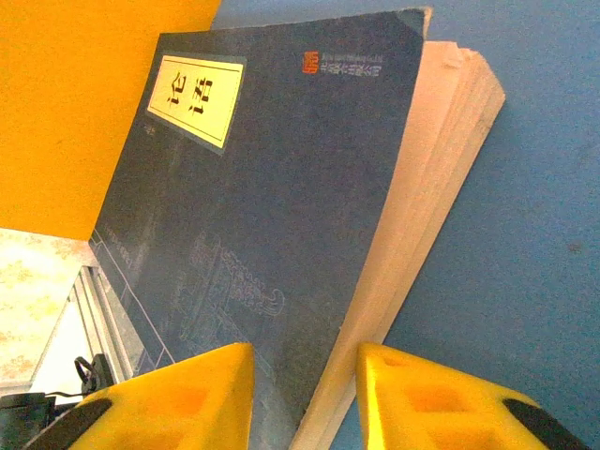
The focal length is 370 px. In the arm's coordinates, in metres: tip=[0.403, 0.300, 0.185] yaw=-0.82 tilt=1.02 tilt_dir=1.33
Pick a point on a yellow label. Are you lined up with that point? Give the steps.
Yellow label: pixel (194, 94)
Spot straight below the gripper: (305, 359)
Offset right in the picture ~ -0.054 m
Offset up in the picture ~ 0.105 m
Picture right, in the arm's axes = (cos(yaw), sin(yaw)) = (cos(-0.82), sin(-0.82)) = (0.682, -0.731)
Picture up, in the arm's axes = (-sin(yaw), cos(yaw)) = (0.731, 0.682)
Move = offset right * picture right + offset up * picture up = -0.054 * (0.682, -0.731) + 0.105 * (0.731, 0.682) = (0.040, 0.111) m
New position = tip + move = (0.403, 0.300) + (0.040, 0.111) = (0.443, 0.411) m
Distance to move = sqrt(0.040**2 + 0.111**2) = 0.118 m
Lined up (within 0.02 m)? 0.118 >= 0.02, so no
